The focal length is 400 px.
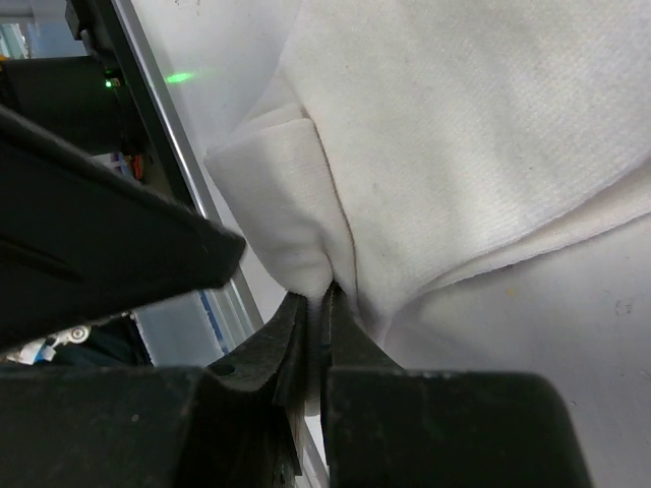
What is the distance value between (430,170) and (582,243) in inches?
1.46

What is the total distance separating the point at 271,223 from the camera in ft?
0.43

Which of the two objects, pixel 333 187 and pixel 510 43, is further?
pixel 333 187

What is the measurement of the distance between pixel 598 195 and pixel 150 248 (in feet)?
0.31

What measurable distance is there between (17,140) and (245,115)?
0.10 metres

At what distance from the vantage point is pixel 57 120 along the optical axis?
0.23 metres

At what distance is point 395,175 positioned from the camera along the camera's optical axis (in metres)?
0.11

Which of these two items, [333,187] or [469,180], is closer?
[469,180]

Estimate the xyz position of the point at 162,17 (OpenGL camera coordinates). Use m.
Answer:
(-0.088, 0.115, -0.202)

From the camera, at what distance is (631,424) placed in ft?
0.27

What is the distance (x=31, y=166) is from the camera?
0.08 m

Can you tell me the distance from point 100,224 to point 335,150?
0.07 meters

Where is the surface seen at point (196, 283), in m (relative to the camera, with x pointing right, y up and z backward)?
(-0.033, -0.010, -0.097)

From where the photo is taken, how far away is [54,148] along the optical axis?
0.08 meters

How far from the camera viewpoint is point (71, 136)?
24.1 cm

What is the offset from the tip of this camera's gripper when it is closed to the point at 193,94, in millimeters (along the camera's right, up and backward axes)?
(-66, 94, -53)

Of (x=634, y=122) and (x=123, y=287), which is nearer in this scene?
(x=634, y=122)

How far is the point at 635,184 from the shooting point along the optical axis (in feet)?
0.23

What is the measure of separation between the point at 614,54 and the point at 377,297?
0.08m

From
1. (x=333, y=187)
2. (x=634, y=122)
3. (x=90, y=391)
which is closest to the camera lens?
(x=90, y=391)

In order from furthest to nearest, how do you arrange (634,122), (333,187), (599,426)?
(333,187) → (599,426) → (634,122)

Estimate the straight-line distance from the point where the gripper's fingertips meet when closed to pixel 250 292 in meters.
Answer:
0.10

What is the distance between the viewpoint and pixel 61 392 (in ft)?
0.11

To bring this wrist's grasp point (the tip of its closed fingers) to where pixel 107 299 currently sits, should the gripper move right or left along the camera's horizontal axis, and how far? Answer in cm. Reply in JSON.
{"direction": "left", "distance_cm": 4.5}

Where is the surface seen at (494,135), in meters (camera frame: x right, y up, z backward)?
(0.034, 0.022, -0.083)

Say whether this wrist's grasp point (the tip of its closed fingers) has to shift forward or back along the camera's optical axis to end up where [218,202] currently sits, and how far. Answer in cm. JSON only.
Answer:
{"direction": "forward", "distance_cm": 7.9}

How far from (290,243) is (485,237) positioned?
64mm
